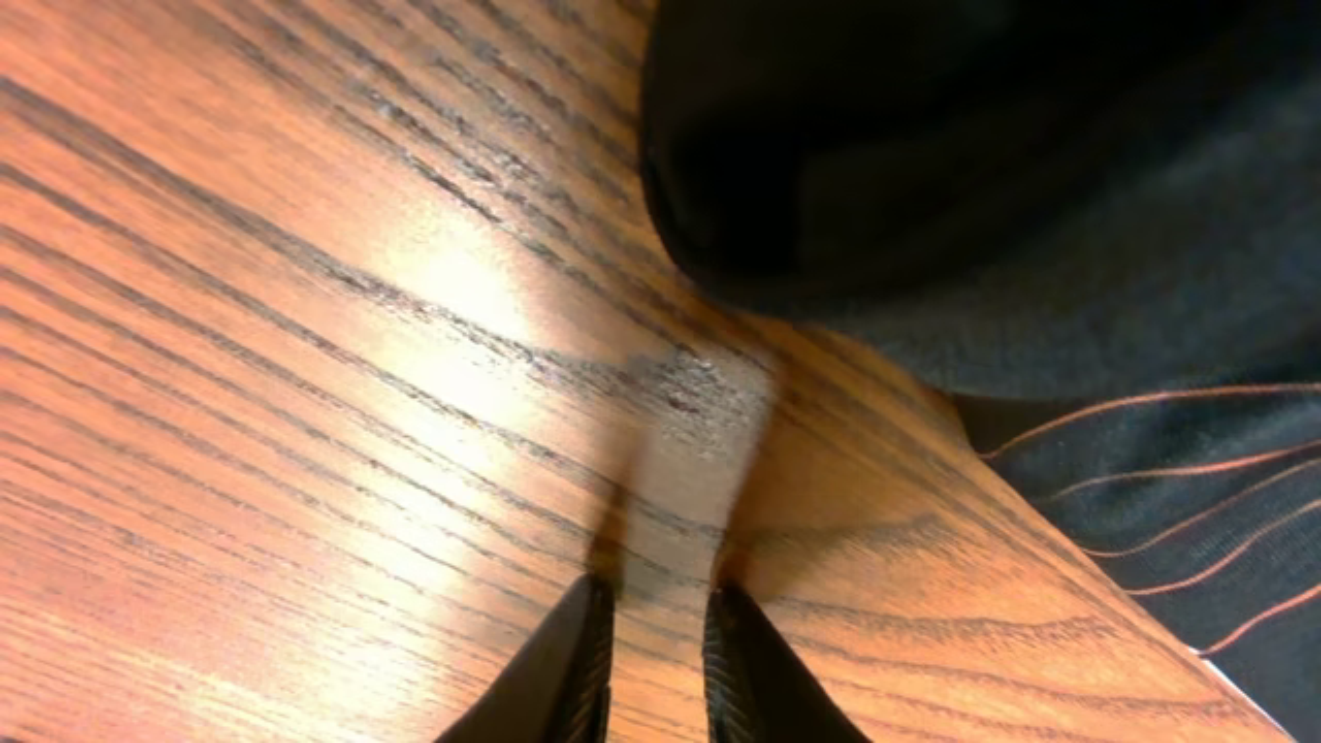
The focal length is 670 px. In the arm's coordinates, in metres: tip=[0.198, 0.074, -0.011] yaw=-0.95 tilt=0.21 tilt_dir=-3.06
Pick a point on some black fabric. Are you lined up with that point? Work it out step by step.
Black fabric: pixel (997, 182)
Where the gripper would land: (657, 601)
Error right in the picture: about 0.027 m
Error up in the picture: about 0.064 m
Picture right, in the arm's axes = (cos(yaw), sin(yaw)) = (cos(-0.95), sin(-0.95)) = (0.582, -0.813)
Picture up, in the arm's axes = (-sin(yaw), cos(yaw)) = (0.813, 0.582)
Move = error right * picture right + error up * picture up = 0.027 * (0.582, -0.813) + 0.064 * (0.813, 0.582) = (0.068, 0.015) m
New position = tip + move = (0.198, 0.074) + (0.068, 0.015) = (0.266, 0.089) m
Distance to move = sqrt(0.068^2 + 0.015^2) = 0.070 m
Lined up (within 0.02 m)? 0.070 >= 0.02, so no
